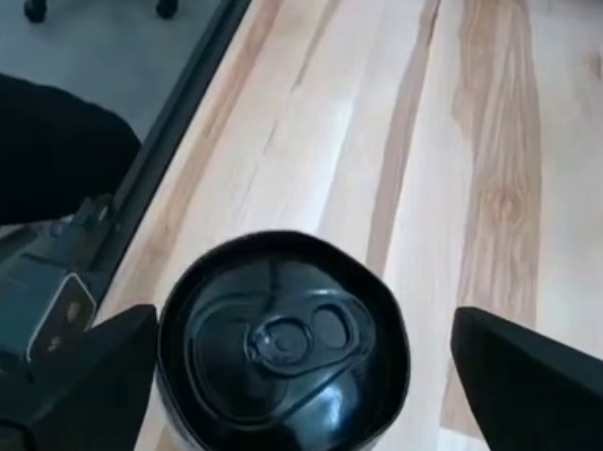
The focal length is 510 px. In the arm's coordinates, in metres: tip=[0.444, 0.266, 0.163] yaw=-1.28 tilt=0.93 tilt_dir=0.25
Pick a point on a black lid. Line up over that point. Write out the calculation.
Black lid: pixel (283, 354)
Spot straight below the gripper: (307, 333)
Offset right in the image ≈ -0.006 m
Offset up in the image ≈ -0.005 m
Image right, in the arm's axes = (cos(yaw), sin(yaw)) = (cos(-1.28), sin(-1.28)) = (0.287, -0.958)
Image up, in the arm's axes = (-sin(yaw), cos(yaw)) = (0.958, 0.287)
Move = offset right × image right + offset up × image up = -0.006 × (0.287, -0.958) + (-0.005) × (0.958, 0.287) = (-0.007, 0.004) m
Target = tip + move = (0.444, 0.266) + (-0.007, 0.004) = (0.437, 0.270) m
Length of the move = √((-0.007)² + 0.004²) = 0.008 m
Lined up already (within 0.02 m)? 0.008 < 0.02, so yes
